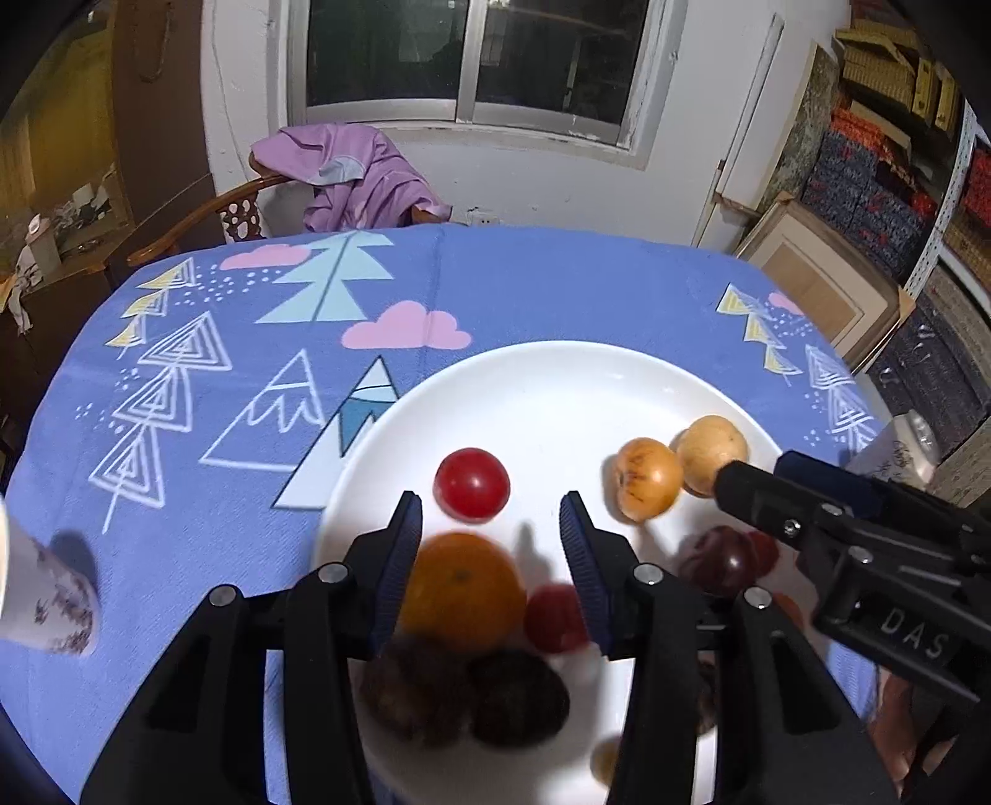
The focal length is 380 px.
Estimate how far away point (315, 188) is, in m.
0.724
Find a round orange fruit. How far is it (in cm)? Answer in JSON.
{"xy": [466, 596], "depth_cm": 11.0}
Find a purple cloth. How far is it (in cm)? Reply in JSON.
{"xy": [366, 186], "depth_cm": 67.8}
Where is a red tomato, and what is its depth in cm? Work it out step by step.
Location: (469, 482)
Endpoints: (438, 468), (505, 502)
Span in the image = sqrt((505 - 438)**2 + (502 - 468)**2) = 75 px
True span ~ 3.2 cm
Depth = focal length * true span / span in the image = 380 * 3.2 / 75 = 16.2 cm
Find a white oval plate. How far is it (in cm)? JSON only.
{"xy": [549, 406], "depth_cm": 20.5}
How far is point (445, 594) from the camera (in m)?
0.110
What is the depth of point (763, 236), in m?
0.992
